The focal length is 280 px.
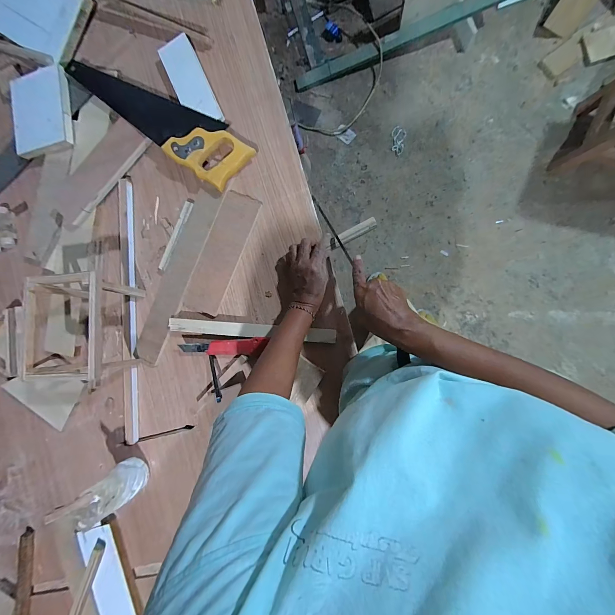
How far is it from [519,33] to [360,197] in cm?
83.9

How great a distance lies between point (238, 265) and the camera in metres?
0.52

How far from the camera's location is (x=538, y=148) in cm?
110.7

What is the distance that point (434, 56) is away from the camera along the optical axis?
44.69 inches

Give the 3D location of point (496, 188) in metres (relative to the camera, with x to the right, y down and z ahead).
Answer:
(0.747, -0.470, 1.119)

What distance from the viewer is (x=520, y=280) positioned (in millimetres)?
1116

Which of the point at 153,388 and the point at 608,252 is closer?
the point at 153,388

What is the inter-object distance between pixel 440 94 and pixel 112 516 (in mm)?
1681

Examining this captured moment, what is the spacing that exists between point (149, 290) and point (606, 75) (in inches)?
65.58

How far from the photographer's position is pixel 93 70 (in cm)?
54.8

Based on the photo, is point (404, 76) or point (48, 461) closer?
point (48, 461)

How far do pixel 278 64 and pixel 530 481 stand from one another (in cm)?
158.8

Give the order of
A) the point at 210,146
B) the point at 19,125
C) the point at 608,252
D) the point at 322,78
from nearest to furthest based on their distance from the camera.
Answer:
the point at 210,146 < the point at 19,125 < the point at 608,252 < the point at 322,78

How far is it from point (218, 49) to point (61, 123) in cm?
33.3

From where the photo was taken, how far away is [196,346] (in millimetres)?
524

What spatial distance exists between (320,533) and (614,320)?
1458 mm

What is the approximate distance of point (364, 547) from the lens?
169mm

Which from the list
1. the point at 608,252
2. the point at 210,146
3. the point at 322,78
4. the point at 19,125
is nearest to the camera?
the point at 210,146

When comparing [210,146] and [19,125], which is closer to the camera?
[210,146]

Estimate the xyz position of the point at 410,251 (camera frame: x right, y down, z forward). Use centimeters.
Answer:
(43.4, -23.5, 119.0)

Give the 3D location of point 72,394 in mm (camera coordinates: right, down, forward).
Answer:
(-474, 176, 573)

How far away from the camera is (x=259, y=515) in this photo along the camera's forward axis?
7.89 inches

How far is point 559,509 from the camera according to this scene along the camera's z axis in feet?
0.56
